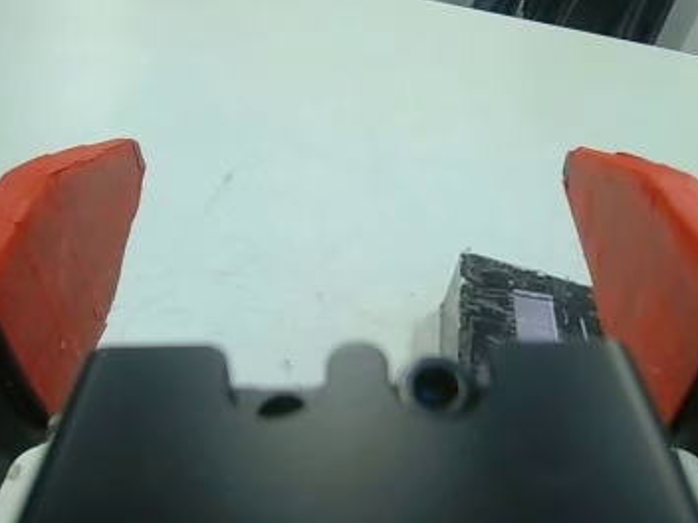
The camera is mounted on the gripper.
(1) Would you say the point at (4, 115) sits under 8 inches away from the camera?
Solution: No
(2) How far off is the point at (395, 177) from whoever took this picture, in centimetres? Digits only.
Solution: 30.3
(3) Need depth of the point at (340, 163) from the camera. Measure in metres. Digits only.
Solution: 0.302
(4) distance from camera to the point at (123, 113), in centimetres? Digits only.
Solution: 29.9
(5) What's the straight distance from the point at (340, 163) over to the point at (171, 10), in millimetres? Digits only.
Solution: 252
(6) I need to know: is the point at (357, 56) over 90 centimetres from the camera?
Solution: No
